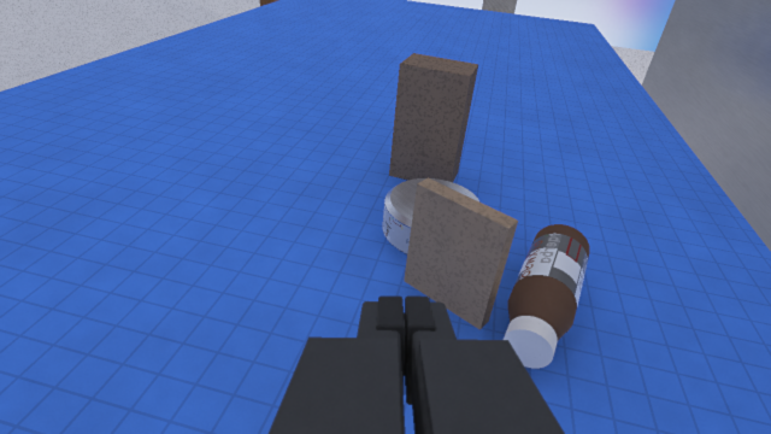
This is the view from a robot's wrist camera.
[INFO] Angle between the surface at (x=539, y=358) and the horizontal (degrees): 90
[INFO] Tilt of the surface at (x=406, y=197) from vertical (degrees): 90
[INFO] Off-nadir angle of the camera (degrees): 56
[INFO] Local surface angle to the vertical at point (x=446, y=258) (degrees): 0
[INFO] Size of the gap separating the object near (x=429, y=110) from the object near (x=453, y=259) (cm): 14.2
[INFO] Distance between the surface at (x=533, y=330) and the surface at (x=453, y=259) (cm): 6.7
